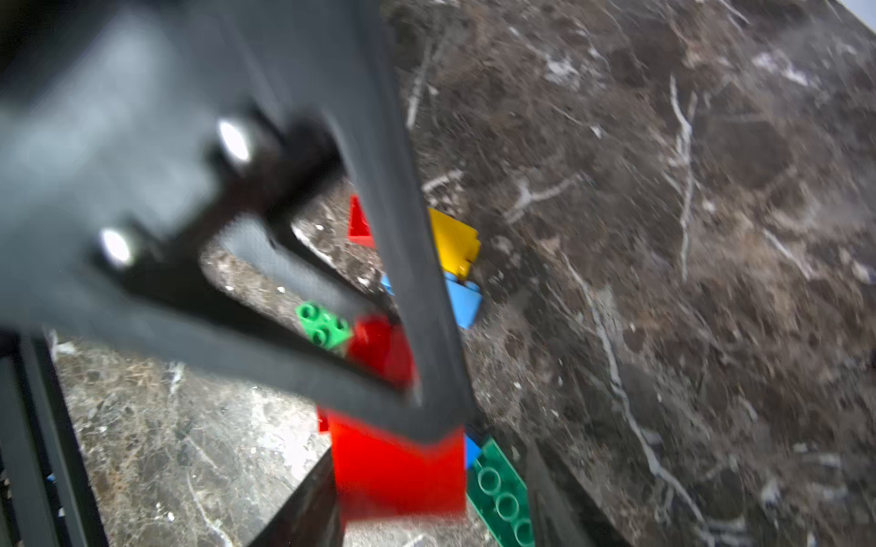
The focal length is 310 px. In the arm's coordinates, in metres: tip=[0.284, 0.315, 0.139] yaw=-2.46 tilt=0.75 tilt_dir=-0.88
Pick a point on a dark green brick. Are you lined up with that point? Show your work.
Dark green brick: pixel (504, 497)
Going straight down, the gripper lands at: (435, 456)
Gap right in the image ≈ 0.041 m
Gap up in the image ≈ -0.042 m
Image right, in the arm's axes = (cos(yaw), sin(yaw)) = (cos(-2.46), sin(-2.46)) = (-0.777, -0.630)
Image up, in the arm's axes = (-sin(yaw), cos(yaw)) = (0.630, -0.777)
Move = gap right × image right + gap up × image up = 0.041 × (-0.777, -0.630) + (-0.042) × (0.630, -0.777) = (-0.058, 0.007) m
New position = tip + move = (0.284, 0.315) + (-0.058, 0.007) = (0.226, 0.322) m
Length of the move = √((-0.058)² + 0.007²) = 0.058 m
Lined up (within 0.02 m)? 0.058 ≥ 0.02, so no
